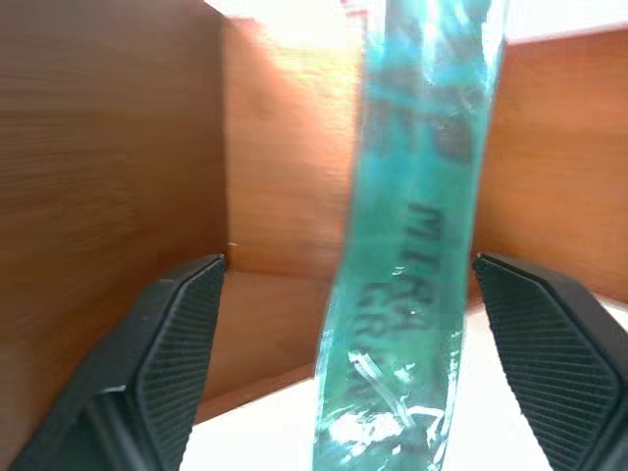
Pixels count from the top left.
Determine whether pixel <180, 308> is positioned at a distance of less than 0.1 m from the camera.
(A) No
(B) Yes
(B) Yes
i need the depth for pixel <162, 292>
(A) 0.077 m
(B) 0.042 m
(A) 0.077 m
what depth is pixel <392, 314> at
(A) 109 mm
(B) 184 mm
(A) 109 mm
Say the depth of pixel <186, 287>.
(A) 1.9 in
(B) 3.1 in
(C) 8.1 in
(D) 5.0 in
(B) 3.1 in
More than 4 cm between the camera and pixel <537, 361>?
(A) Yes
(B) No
(A) Yes
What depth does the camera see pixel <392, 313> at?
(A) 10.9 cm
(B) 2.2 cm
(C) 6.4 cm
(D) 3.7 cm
(A) 10.9 cm
